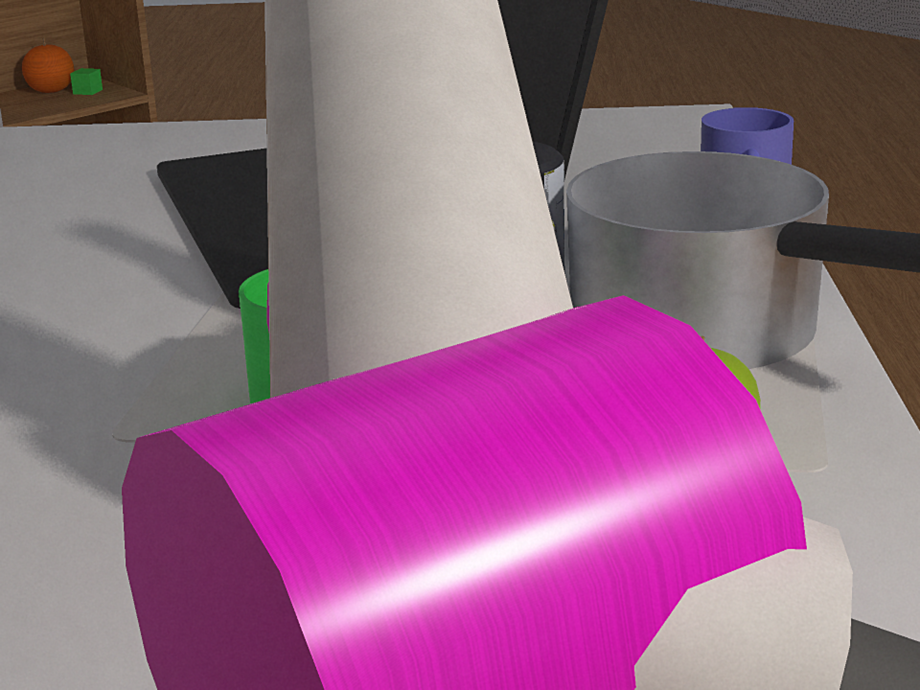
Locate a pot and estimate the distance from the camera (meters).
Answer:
[718,271], 0.940 meters

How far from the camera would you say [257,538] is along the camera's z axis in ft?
0.84

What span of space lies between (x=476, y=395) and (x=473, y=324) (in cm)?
3.6

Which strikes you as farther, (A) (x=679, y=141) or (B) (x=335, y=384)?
(A) (x=679, y=141)

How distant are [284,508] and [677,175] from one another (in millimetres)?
860

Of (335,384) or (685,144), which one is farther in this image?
(685,144)

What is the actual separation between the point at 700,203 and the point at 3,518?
0.53 meters

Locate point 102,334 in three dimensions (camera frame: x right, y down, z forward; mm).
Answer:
(-249, -7, 1066)

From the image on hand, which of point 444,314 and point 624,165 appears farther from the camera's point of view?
point 624,165

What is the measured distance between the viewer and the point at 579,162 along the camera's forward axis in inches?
54.85

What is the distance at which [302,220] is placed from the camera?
0.37m

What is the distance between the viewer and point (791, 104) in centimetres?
395.6

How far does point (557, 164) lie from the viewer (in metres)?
1.03

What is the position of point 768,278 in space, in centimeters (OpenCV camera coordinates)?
(19.1, -4.1, 95.0)

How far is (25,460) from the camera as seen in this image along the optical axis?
2.945ft

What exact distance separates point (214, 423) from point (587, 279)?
0.72 meters

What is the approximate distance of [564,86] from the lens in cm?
113.3

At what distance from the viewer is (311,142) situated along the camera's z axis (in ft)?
1.27
